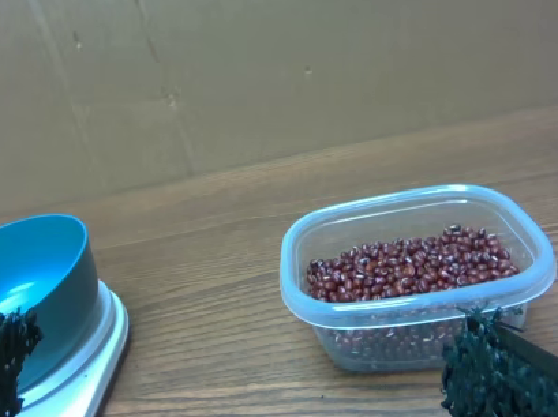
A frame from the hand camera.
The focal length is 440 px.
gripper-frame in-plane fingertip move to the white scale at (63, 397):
12.7 cm left, then 19.8 cm down
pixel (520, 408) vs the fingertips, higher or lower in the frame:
lower
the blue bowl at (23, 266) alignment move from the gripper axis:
20.3 cm left, then 17.2 cm down
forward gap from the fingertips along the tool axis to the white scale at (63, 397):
14.3 cm
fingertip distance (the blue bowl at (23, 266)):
37.1 cm
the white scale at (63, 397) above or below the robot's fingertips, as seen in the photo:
below
